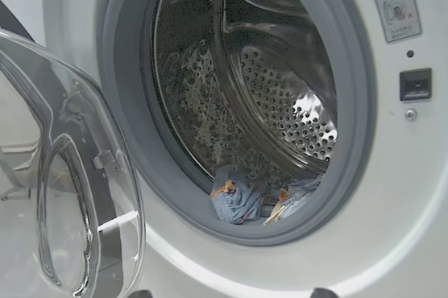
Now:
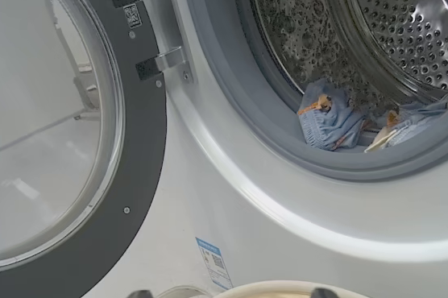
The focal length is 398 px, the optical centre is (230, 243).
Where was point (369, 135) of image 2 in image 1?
[268, 208]
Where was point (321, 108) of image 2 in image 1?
[227, 191]
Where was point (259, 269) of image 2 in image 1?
out of view
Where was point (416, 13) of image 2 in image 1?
[296, 105]
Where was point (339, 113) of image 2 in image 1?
[242, 193]
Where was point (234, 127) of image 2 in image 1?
[160, 209]
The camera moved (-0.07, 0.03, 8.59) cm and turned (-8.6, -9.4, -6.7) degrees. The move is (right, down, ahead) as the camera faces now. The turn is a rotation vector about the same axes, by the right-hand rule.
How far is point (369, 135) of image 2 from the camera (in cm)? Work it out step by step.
In image 1: (268, 208)
Lens distortion: small
With the camera's turn undone = (268, 208) rotated by (8.6, 9.4, 6.7) degrees = (345, 153)
Disparity in x = 345 − 369 = -24 px
Pixels from centre = 345 − 230 = 115 px
Depth = (focal length × move right − pixels from centre × move ahead) ÷ disparity = (398 × (-0.07) − 115 × 8.59) ÷ (-24) = (-27.86 − 987.85) ÷ (-24) = -1015.71 ÷ (-24) = 42.3 cm
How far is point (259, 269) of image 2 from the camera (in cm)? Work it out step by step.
In image 1: out of view, so can't triangulate
Depth by eye ≈ 61.5 cm
